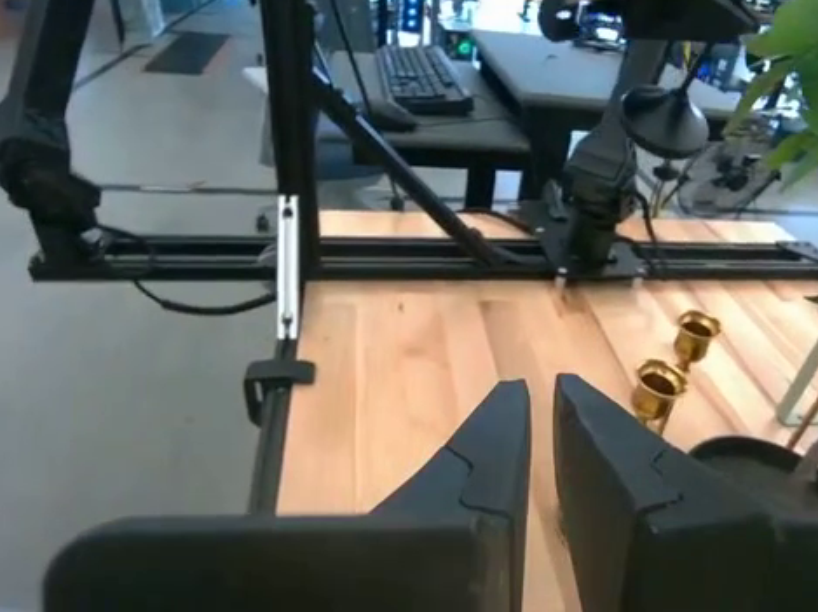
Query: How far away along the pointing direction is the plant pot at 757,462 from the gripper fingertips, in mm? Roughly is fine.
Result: 235 mm
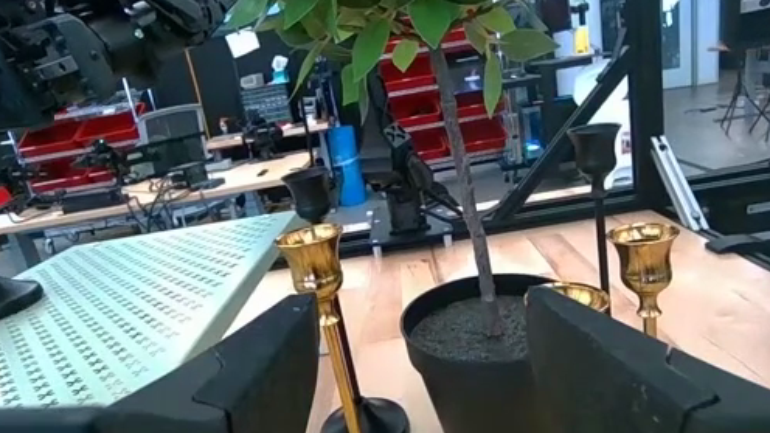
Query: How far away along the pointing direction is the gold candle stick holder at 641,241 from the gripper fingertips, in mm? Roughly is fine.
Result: 131 mm
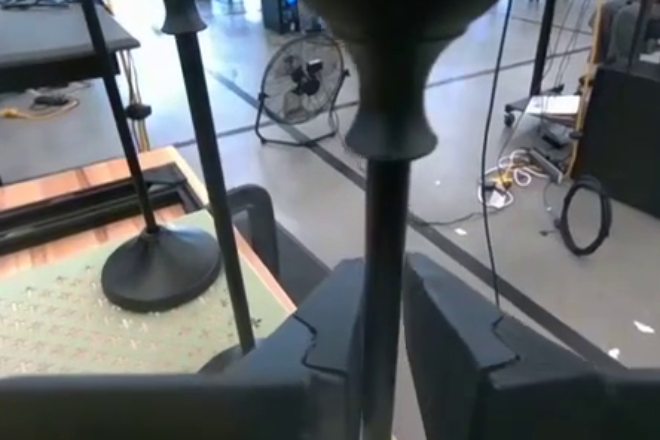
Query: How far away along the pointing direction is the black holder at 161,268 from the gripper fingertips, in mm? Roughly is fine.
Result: 138 mm
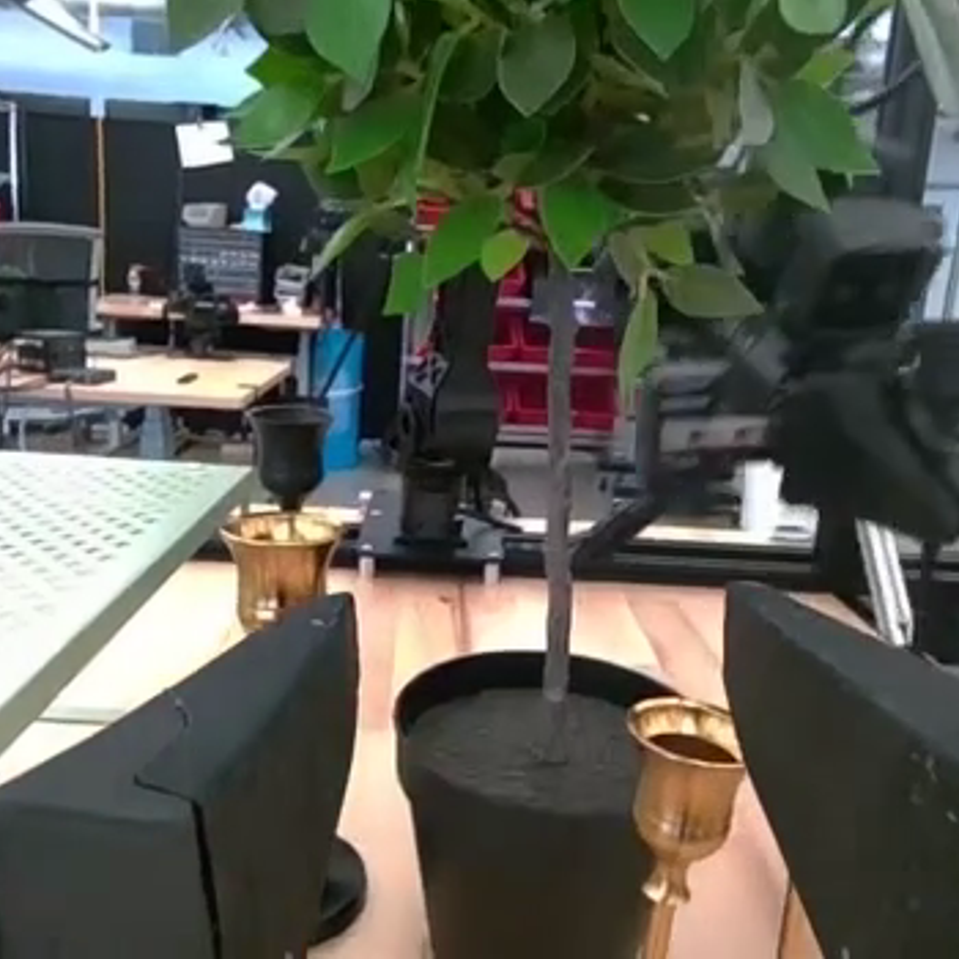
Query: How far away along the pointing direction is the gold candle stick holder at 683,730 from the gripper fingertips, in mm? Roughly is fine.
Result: 85 mm
